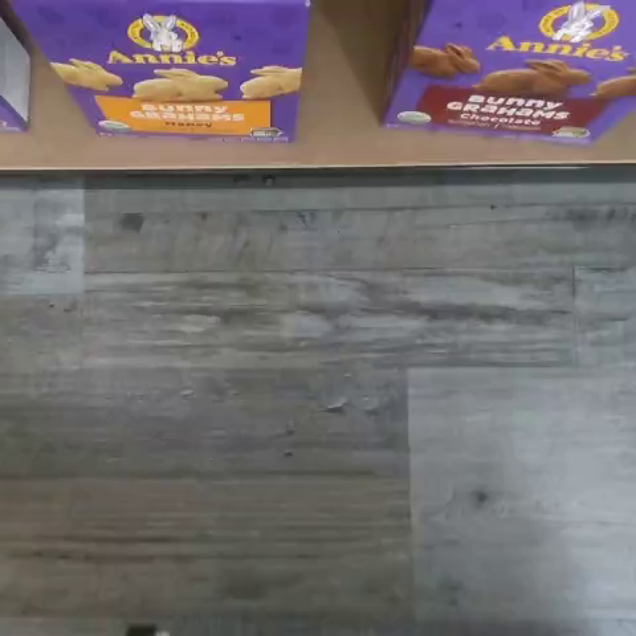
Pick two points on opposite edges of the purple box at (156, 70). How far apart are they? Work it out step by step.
Real size ~ 13.4 cm
Opposite edges: (56, 70), (301, 70)
Apparent size = 301 - 56 = 245 px
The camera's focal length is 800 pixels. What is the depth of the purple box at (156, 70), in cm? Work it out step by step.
Depth = focal length * real size / apparent size = 800 * 13.4 / 245 = 43.8 cm
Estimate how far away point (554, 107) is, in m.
0.476
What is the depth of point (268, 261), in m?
0.614
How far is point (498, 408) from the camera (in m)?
0.596
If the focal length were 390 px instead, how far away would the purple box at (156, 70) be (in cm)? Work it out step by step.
Depth = focal length * real size / apparent size = 390 * 13.4 / 245 = 21.3 cm
